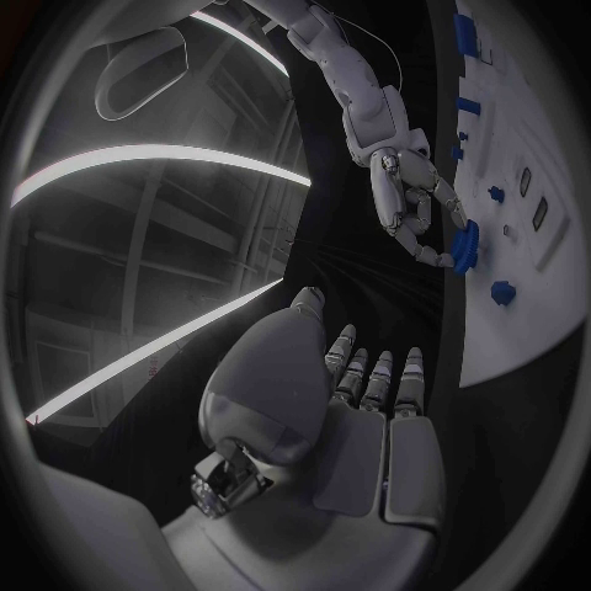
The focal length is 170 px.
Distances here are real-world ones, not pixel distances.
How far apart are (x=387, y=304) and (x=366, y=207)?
653mm

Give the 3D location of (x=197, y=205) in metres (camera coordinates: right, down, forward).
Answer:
(-1.327, -0.962, 1.867)

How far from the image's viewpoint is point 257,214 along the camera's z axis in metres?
2.327

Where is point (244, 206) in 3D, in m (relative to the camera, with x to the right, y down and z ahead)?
(-0.837, -1.116, 2.398)

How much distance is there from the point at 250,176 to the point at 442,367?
2826 mm

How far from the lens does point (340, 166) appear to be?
120.6 centimetres

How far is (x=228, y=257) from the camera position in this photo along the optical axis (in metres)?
2.329

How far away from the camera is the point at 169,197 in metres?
1.556

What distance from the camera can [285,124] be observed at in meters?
2.306

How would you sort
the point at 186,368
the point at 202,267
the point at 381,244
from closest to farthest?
the point at 186,368
the point at 381,244
the point at 202,267

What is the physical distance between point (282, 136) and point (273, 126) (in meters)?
0.255

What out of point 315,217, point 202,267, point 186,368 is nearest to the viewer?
point 186,368

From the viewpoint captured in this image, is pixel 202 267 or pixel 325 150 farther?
pixel 202 267

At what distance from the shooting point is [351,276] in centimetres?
108.1

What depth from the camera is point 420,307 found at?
0.799 meters

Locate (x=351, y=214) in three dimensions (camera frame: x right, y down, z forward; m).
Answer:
(0.417, -0.515, 1.239)

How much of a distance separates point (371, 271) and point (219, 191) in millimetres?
2140

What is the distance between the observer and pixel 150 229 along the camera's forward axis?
58.46 inches

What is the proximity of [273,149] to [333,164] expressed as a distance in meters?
1.634

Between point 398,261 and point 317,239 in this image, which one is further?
point 317,239

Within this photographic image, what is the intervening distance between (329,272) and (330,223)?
0.377 meters

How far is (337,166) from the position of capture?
1.222 meters
